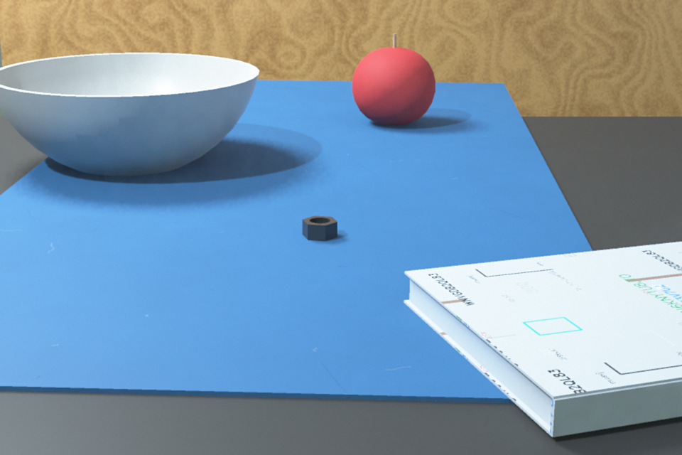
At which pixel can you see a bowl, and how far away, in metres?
(126, 120), 0.657 metres

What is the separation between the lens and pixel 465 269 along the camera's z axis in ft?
1.640

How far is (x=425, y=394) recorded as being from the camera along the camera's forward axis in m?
0.411

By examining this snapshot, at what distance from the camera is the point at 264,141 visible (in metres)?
0.805

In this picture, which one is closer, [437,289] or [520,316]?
[520,316]

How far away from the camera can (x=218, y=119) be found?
0.692 meters

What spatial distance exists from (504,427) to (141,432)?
0.403 ft

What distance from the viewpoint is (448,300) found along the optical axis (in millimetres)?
463

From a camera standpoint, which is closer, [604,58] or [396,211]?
[396,211]

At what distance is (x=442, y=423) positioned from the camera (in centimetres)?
39.4

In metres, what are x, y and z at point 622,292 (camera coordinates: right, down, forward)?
(0.116, 0.027, 0.473)

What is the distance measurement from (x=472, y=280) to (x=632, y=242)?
14.2 cm

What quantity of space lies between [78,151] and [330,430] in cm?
34.6

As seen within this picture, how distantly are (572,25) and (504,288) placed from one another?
823 mm

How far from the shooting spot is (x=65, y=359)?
44.0 centimetres

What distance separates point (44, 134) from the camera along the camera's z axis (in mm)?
675

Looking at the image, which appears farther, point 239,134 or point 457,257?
point 239,134

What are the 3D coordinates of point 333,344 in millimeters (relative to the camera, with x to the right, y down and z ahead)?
(-3, 46, 455)
